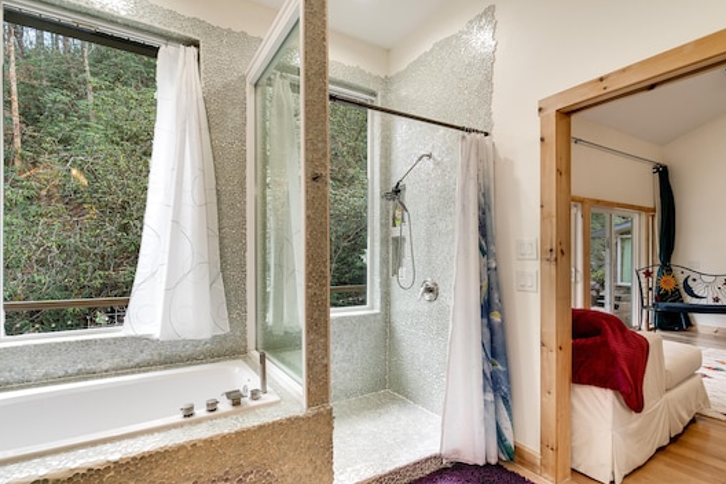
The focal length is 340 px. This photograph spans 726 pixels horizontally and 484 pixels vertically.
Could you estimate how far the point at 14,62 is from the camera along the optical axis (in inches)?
73.3

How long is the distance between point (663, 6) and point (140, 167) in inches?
108

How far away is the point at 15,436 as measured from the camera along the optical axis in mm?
1529

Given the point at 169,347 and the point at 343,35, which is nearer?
the point at 169,347

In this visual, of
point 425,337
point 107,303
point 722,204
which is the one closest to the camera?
point 107,303

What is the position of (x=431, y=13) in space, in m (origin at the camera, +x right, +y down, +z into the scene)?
(0.49, -1.65, 2.64)

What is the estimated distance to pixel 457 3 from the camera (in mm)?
2467

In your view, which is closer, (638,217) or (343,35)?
(343,35)

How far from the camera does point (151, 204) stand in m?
1.98

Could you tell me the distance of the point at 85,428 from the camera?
1675mm

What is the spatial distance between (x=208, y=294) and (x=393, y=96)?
85.6 inches

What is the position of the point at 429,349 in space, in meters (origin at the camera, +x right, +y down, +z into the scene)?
(0.49, 0.81, 2.53)

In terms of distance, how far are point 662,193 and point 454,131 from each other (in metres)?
4.33

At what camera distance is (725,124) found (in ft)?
15.6

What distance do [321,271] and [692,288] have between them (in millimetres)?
5907

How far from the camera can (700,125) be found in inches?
193

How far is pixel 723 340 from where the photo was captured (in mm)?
4459

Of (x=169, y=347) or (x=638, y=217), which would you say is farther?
(x=638, y=217)

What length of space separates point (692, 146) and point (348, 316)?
5438 millimetres

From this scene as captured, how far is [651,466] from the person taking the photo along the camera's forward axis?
1950 millimetres

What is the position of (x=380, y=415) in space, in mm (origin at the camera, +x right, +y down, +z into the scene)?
(119, 1271, 2428)

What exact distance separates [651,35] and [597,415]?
1834 mm

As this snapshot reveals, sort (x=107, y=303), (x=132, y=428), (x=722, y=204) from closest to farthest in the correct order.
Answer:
(x=132, y=428)
(x=107, y=303)
(x=722, y=204)
